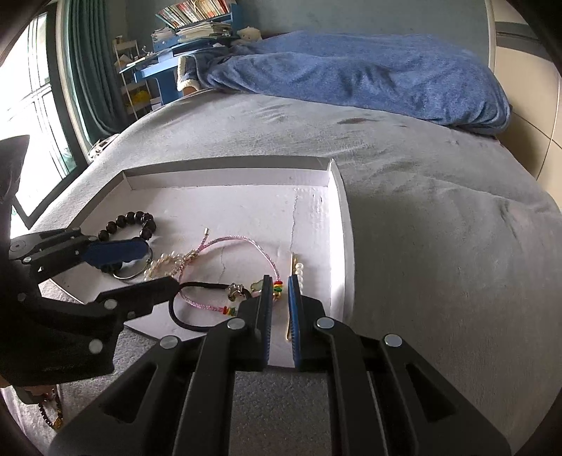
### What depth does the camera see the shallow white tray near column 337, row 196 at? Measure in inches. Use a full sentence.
The estimated depth of the shallow white tray near column 337, row 196 from the camera is 6.6 in.

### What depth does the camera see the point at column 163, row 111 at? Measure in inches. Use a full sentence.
The estimated depth of the point at column 163, row 111 from the camera is 21.5 in.

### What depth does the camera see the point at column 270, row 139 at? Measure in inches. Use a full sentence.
The estimated depth of the point at column 270, row 139 from the camera is 13.7 in.

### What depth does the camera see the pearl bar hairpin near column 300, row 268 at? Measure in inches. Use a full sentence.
The estimated depth of the pearl bar hairpin near column 300, row 268 from the camera is 6.2 in.

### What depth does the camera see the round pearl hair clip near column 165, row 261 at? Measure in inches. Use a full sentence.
The estimated depth of the round pearl hair clip near column 165, row 261 from the camera is 6.4 in.

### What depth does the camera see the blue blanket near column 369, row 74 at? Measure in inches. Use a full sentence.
The estimated depth of the blue blanket near column 369, row 74 from the camera is 22.1 in.

